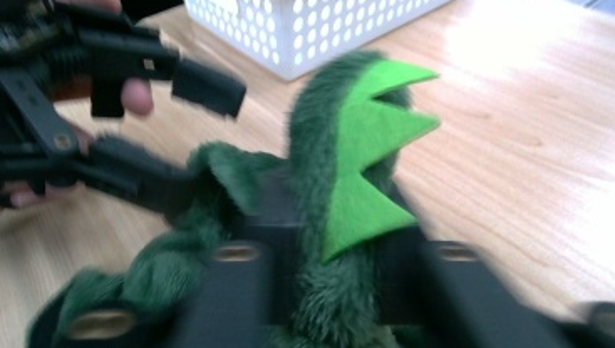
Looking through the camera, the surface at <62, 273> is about 8.2 inches away.
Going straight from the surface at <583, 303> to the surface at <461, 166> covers 4.1 inches.
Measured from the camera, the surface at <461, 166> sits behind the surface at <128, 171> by 4.9 inches.
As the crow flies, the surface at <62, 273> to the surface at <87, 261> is 0.6 inches.
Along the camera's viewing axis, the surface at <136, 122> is 11.9 inches out.
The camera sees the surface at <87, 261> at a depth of 8.4 inches.
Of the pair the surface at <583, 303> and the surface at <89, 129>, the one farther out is the surface at <89, 129>.
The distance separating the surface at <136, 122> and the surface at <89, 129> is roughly 1.5 inches.
